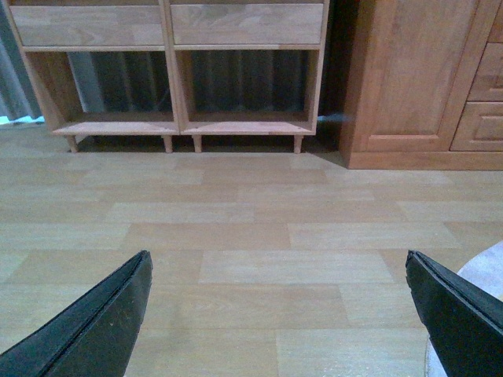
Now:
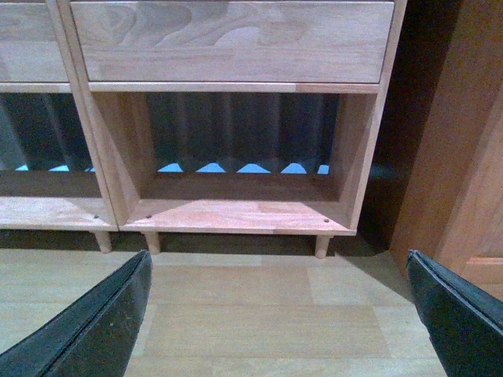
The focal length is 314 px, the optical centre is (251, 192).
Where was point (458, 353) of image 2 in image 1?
on the gripper
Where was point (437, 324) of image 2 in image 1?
on the gripper
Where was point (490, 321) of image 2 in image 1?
on the gripper
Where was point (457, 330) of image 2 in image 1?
on the gripper
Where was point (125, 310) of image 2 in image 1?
on the gripper
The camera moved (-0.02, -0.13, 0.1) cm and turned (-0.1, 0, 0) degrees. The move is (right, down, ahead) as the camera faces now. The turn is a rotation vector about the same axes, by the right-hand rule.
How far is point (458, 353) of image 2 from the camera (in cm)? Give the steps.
Match in image 1: it moves with the camera, so can't triangulate
Depth ≈ 7.9 cm
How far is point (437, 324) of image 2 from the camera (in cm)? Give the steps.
Match in image 1: it moves with the camera, so can't triangulate
Depth ≈ 8.6 cm
